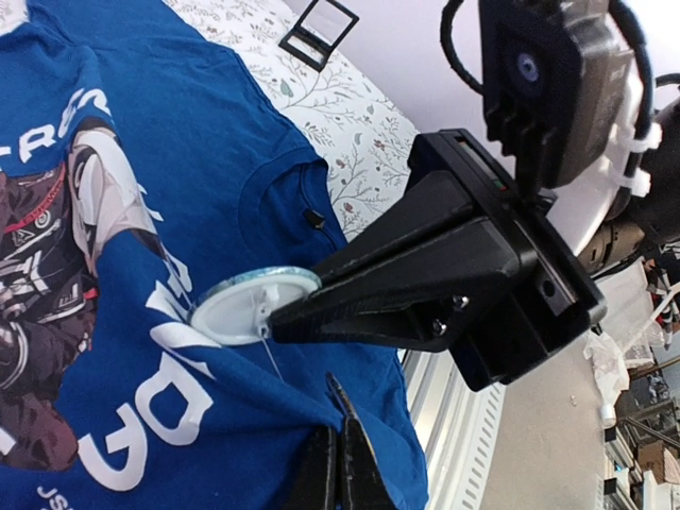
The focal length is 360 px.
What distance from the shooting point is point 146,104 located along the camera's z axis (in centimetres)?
24.2

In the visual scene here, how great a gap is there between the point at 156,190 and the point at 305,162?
131 millimetres

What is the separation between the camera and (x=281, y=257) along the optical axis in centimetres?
25.2

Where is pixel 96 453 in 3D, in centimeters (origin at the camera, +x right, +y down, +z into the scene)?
(-10.0, 8.4, 11.1)

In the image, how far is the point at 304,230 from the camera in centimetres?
27.0

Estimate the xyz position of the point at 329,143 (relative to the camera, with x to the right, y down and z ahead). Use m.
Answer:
(-0.007, -0.112, 0.371)

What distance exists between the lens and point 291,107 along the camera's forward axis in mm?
364

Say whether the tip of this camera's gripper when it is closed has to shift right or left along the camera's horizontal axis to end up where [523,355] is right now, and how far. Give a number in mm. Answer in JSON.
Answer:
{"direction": "right", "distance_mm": 69}

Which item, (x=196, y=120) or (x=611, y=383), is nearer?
(x=196, y=120)

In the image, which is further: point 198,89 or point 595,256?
point 198,89

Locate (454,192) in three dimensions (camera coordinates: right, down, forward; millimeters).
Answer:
(41, -20, 120)

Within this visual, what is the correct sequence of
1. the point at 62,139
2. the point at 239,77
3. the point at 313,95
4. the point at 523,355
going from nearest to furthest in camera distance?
1. the point at 523,355
2. the point at 62,139
3. the point at 239,77
4. the point at 313,95

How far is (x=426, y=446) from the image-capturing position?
0.25 m

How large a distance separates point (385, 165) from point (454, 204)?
31.5 centimetres

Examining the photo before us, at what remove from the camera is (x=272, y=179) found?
27.9 cm

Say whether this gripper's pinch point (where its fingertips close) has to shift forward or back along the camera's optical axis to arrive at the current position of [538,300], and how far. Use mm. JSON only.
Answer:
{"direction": "forward", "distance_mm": 19}

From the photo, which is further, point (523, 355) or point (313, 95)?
point (313, 95)

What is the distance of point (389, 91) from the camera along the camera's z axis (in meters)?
0.57

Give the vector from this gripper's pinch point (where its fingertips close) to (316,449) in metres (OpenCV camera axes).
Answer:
(-0.005, -0.006, -0.019)

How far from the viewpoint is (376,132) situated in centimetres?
45.2

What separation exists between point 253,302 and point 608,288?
845 millimetres

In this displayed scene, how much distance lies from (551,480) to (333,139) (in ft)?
1.59

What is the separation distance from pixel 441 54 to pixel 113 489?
625 millimetres

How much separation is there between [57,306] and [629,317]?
0.97 metres

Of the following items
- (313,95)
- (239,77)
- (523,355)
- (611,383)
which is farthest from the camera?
(611,383)

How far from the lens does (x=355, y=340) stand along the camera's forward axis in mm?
133

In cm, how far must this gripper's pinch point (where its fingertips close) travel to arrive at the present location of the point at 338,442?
1.0
